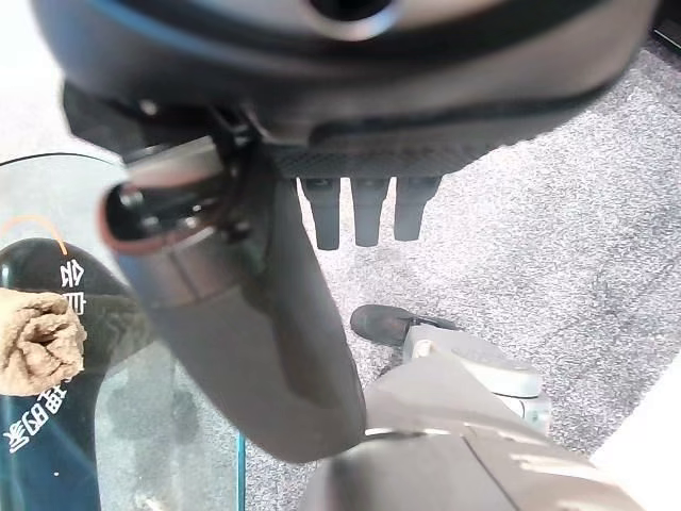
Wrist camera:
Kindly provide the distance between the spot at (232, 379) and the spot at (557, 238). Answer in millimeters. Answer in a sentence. A string stretched from the spot at (232, 379) to the spot at (557, 238) would measure 604 mm.
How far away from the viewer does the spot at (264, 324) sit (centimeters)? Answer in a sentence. From where the picture was taken, the spot at (264, 324) is about 6.5 cm away.
